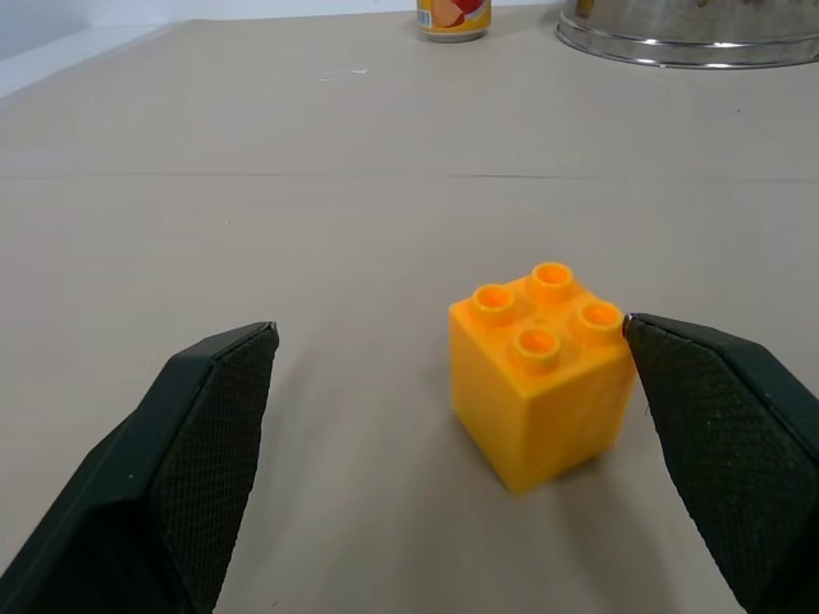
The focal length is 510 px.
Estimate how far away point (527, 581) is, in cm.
10.5
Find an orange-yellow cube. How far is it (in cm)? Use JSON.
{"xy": [544, 371], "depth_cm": 10.0}
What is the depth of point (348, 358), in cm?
15.6
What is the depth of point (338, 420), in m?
0.14
